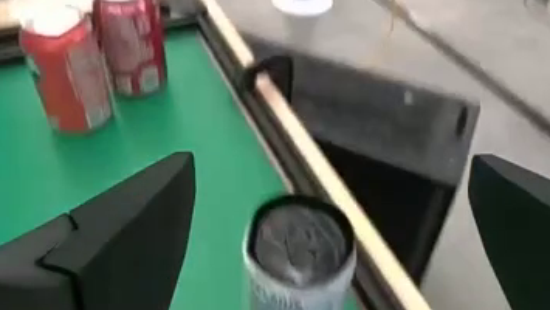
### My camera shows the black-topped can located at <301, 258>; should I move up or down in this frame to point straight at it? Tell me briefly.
Needs to go down.

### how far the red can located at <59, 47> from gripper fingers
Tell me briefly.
Looks like 401 mm.

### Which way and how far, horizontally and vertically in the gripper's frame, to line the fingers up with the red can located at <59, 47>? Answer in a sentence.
Move 214 mm left and 64 mm down.

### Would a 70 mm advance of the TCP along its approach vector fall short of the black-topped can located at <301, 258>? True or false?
true

